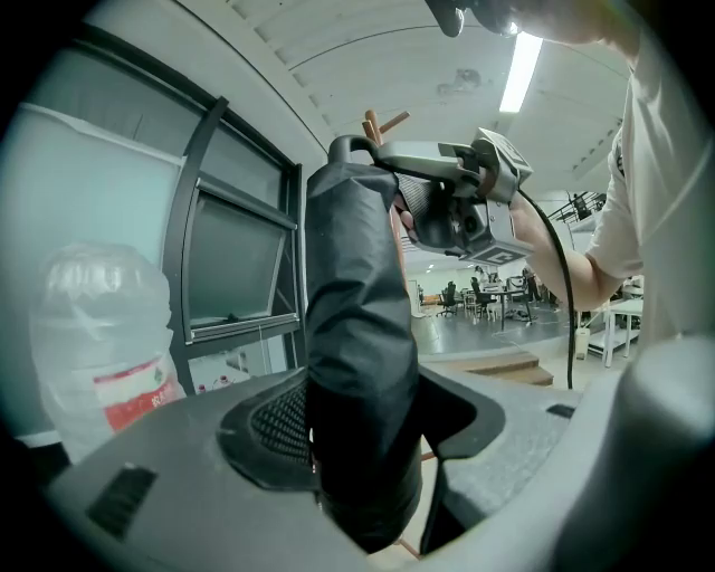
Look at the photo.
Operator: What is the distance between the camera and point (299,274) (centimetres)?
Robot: Close to 138.0cm.
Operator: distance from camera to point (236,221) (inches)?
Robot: It's 37.4in away.
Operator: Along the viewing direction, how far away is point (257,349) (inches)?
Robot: I'd estimate 60.6in.
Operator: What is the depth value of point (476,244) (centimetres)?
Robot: Around 15.4cm.
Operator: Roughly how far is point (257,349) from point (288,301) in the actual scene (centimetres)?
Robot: Best guess: 72.4cm.
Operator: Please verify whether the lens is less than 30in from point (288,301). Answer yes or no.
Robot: no
